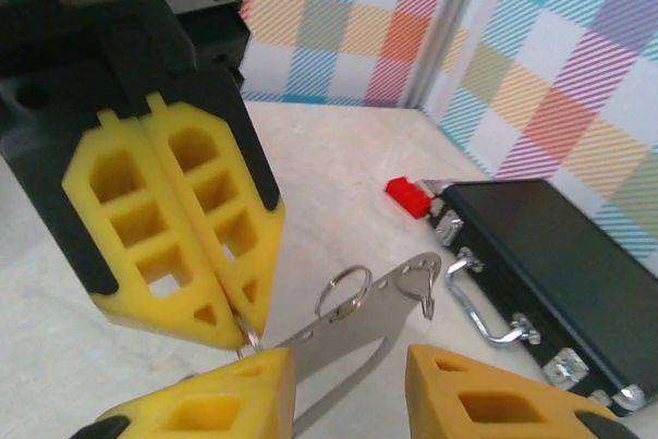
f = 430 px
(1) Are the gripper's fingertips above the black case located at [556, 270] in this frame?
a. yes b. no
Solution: b
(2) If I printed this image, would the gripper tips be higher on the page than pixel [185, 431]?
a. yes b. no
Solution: a
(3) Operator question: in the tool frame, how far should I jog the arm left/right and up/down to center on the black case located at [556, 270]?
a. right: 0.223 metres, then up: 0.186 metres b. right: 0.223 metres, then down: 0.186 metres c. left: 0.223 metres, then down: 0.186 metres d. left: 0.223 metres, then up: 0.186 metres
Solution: b
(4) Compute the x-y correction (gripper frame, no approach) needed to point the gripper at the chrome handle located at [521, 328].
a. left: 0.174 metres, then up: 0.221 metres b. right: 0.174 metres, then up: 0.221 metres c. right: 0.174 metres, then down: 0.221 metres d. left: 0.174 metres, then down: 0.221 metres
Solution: c
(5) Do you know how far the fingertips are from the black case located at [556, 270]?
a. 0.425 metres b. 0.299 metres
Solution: a
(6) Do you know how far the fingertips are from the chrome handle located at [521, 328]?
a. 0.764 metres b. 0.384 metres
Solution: b
